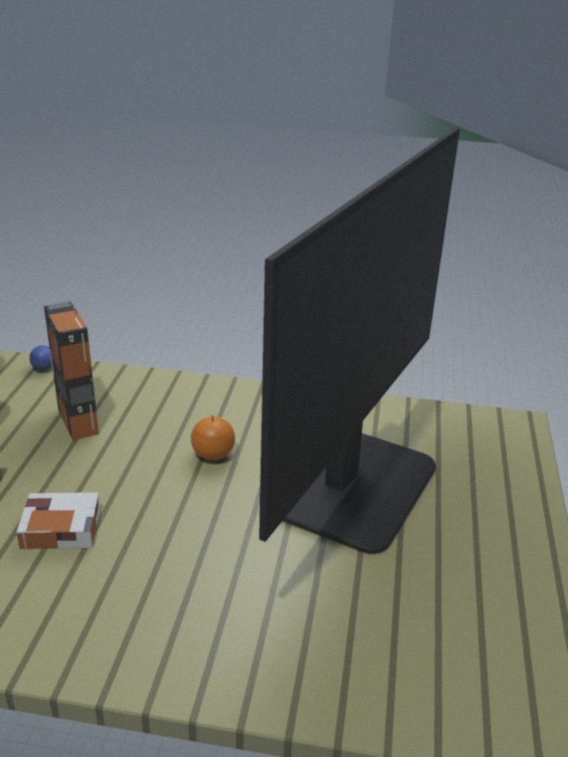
Between the monitor at 350,355 and the ball at 41,358, the nearer to the camera turns out to be the monitor.
From the camera, the box at 59,520 is more distant than the spot at 350,201 by 17.3 cm.
Seen from the camera, of the spot at 312,531 and the spot at 535,415 the further one is the spot at 535,415.
From the viewpoint, the spot at 562,191 is farther than the spot at 360,372 by approximately 346.5 cm.
Measured from the camera, the spot at 322,313 is 79.2 cm away.
